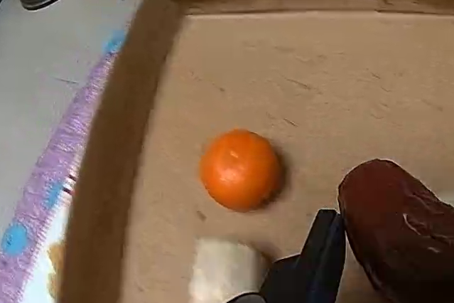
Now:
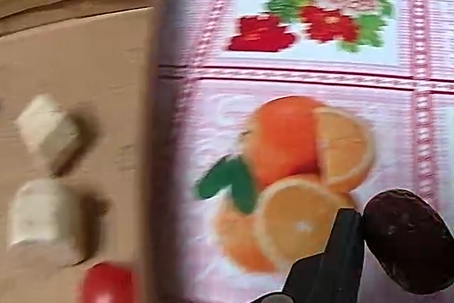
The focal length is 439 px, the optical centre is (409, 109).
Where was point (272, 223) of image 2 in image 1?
out of view
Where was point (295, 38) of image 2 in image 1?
out of view
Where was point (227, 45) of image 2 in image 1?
out of view
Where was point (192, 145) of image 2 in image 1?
out of view
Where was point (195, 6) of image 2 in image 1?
out of view
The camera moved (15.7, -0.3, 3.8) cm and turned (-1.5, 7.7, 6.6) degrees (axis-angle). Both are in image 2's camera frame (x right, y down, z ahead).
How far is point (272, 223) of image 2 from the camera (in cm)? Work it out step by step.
Same point in image 1: out of view, so can't triangulate
Depth by eye ≈ 17.6 cm
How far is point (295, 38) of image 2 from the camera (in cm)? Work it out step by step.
Same point in image 1: out of view, so can't triangulate
Depth by eye ≈ 23.7 cm
